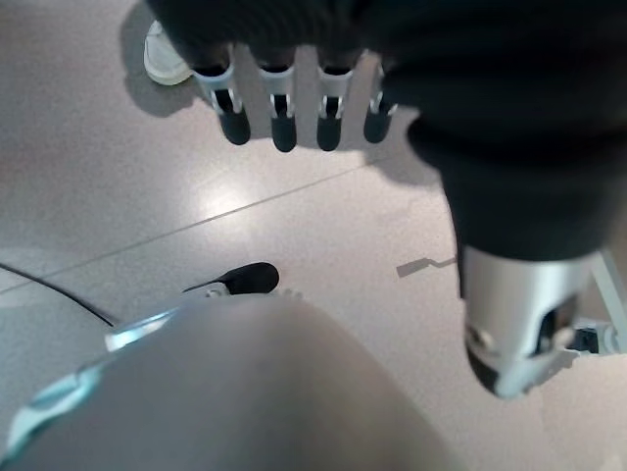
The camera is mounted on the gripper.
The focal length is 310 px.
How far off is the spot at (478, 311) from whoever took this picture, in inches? 3.6 in
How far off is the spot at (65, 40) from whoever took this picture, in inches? 22.1 in
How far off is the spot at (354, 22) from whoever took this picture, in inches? 2.6 in
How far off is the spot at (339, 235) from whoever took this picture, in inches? 26.0 in
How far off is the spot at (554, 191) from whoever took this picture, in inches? 2.5 in
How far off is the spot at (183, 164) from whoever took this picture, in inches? 23.7 in
